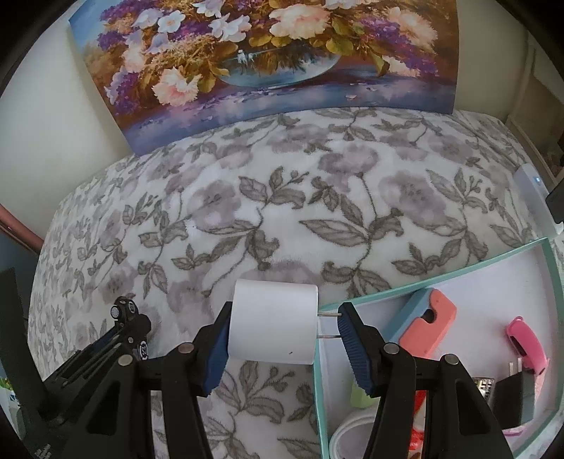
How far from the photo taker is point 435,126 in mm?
221

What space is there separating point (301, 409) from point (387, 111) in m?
0.368

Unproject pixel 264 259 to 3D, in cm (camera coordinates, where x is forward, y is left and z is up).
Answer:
(18.7, 1.8, -0.9)

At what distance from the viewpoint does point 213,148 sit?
27.1cm

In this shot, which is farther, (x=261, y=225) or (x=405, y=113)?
(x=405, y=113)

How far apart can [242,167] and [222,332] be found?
20.3cm

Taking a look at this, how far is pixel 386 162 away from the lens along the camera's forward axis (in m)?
0.207

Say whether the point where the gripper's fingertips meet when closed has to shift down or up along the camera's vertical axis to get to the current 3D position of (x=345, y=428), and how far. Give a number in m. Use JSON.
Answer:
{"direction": "down", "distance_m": 0.082}

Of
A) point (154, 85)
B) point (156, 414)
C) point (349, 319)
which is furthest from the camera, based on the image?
point (154, 85)

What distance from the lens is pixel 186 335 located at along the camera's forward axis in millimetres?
172

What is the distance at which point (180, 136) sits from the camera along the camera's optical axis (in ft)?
0.992

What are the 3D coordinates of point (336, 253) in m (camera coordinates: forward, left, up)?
(0.178, -0.042, -0.004)

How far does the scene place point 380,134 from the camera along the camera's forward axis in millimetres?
227

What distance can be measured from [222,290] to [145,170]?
0.900ft

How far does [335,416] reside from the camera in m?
0.123

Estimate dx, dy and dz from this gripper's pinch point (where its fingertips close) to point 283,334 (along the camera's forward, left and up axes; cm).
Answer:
(-3.6, 0.2, -0.3)

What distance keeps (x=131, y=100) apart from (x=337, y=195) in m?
0.366

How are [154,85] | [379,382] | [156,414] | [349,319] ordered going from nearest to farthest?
[379,382] < [349,319] < [156,414] < [154,85]

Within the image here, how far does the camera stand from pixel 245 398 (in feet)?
0.466

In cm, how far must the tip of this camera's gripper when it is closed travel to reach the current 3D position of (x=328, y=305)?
3.0

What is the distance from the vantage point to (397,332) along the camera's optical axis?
12.5cm

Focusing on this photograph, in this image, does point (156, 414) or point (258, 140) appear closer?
point (156, 414)

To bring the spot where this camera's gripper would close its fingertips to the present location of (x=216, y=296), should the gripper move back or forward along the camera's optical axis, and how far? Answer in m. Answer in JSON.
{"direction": "forward", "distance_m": 0.053}

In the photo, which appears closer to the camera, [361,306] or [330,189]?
[361,306]

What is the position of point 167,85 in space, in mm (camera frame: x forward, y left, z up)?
(222, 178, 247)

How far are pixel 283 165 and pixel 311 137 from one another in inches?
2.25

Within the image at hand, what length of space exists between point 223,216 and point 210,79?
8.36 inches
